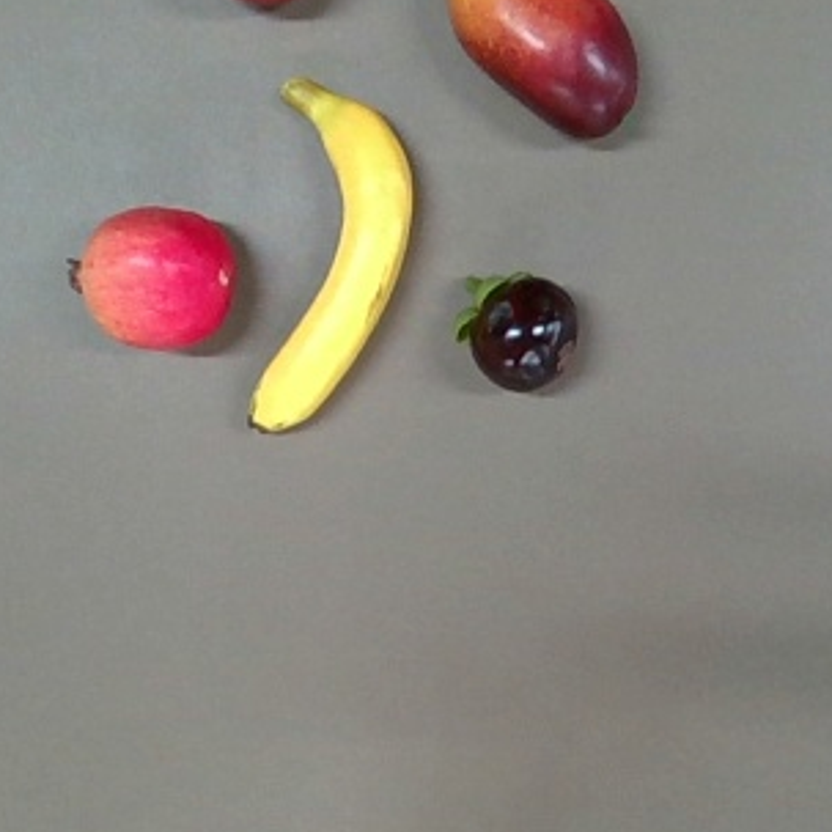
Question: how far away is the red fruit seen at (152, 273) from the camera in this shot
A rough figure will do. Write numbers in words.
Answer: five hundred forty millimetres

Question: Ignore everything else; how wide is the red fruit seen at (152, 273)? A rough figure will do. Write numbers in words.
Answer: eighty-six millimetres

